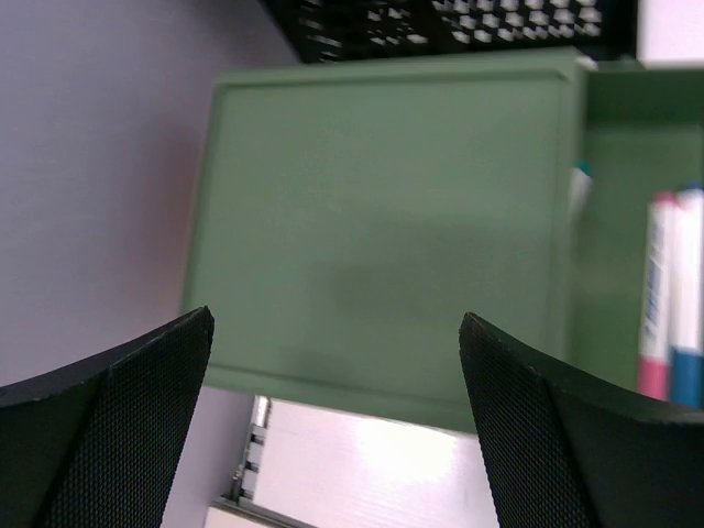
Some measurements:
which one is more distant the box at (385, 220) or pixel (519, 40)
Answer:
Pixel (519, 40) is the farther one.
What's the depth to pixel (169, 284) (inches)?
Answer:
Depth: 13.5 inches.
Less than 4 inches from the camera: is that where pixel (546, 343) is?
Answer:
no
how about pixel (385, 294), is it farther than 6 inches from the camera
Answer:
yes
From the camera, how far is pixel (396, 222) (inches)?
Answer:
I'd say 8.6 inches.
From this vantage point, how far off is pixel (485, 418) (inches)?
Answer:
I'd estimate 4.6 inches.
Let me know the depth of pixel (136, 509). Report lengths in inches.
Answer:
I'd say 3.9 inches.
